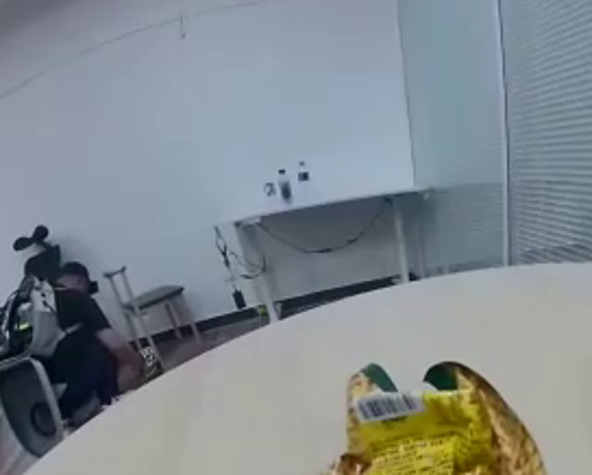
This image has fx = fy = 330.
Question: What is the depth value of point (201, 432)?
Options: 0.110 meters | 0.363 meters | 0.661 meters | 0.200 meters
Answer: 0.200 meters

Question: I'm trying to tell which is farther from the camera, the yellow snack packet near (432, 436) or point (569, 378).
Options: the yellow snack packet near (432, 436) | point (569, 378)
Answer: point (569, 378)

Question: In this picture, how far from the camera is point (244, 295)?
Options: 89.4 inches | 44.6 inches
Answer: 89.4 inches

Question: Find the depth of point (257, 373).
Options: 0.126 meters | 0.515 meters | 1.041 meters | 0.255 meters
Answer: 0.255 meters

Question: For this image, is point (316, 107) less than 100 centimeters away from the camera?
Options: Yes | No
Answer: No

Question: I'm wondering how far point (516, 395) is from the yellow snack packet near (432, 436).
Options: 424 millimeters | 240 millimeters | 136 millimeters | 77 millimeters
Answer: 77 millimeters

